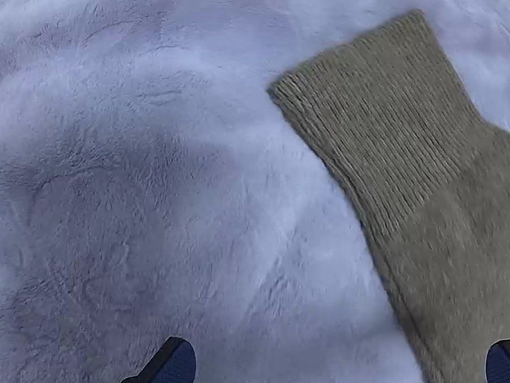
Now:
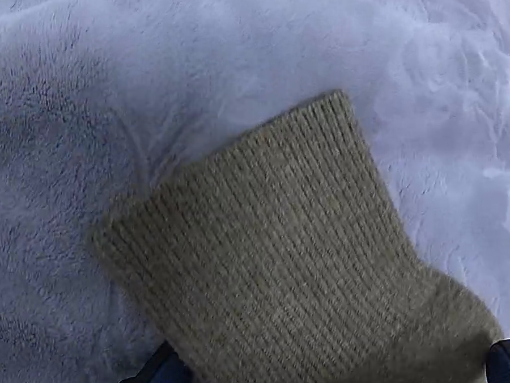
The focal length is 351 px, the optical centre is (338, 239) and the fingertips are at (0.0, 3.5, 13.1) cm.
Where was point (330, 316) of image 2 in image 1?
[432, 142]
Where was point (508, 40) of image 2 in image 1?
out of view
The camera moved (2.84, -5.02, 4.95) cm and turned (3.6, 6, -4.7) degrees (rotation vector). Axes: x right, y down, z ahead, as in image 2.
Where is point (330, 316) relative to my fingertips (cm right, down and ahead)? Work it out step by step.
Match in image 1: (432, 142)
Lens distortion: small
Without the rotation = (432, 142) rotated by (-3.6, -6, 4.7) degrees = (399, 173)
Parallax in y = 173 - 316 = -143 px
Pixels from centre = 173 - 239 = -66 px
Depth = (focal length * move down - pixels from centre * move ahead) / parallax = (351 * (-5.02) - (-66) * 4.95) / (-143) = (-1762.02 - (-326.7)) / (-143) = -1435.32 / (-143) = 10.0 cm
Right of the camera = (x - centre x) * depth / focal length = (330 - 338) * 10.0 / 351 = -0.2 cm
Down from the camera = (y - centre y) * depth / focal length = (316 - 239) * 10.0 / 351 = 2.2 cm
From the fingertips = (right, down, depth) - fingertips = (-0.2, 2.2, 10.0) - (0.0, 3.5, 13.1) = (-0.2, -1.3, -3.1) cm
Between the fingers? no
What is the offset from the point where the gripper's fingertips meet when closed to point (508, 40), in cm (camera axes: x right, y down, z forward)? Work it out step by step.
Match in image 1: out of view, so can't triangulate
Estimated depth: about 13.8 cm
Right of the camera: about 8.4 cm
Down from the camera: about -9.8 cm
From the fingertips = (right, down, depth) - fingertips = (8.4, -9.8, 13.8) - (0.0, 3.5, 13.1) = (8.4, -13.3, 0.7) cm
Between the fingers? no
